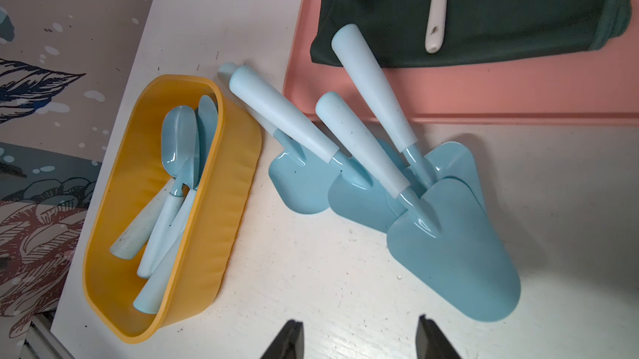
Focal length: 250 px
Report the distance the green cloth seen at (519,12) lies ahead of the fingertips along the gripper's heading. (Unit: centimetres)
about 17.1 cm
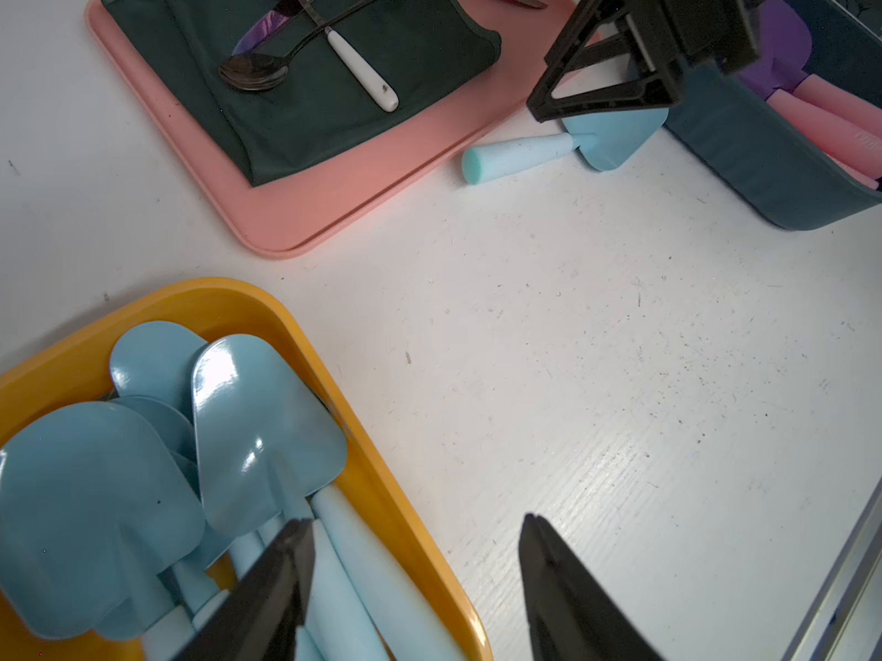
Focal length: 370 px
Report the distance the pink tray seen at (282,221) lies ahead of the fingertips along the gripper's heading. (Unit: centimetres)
about 20.7 cm
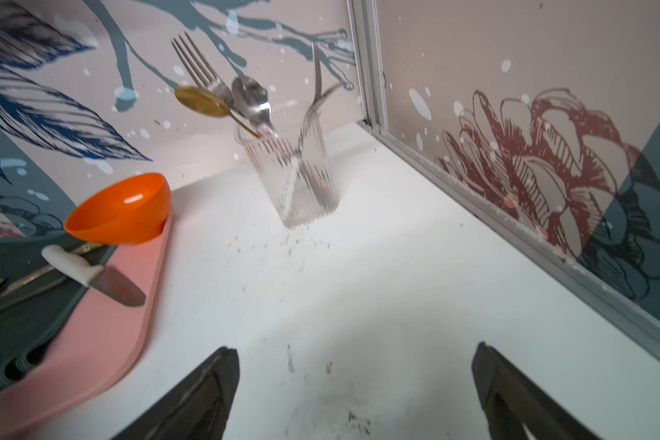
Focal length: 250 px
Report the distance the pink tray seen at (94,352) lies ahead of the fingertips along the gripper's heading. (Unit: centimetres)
about 8.7 cm
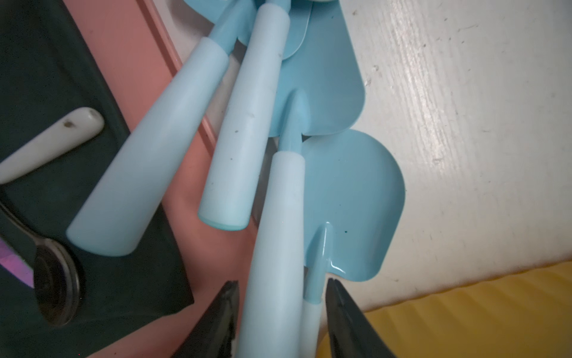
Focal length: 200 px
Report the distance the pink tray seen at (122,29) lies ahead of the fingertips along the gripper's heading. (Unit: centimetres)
about 8.3 cm
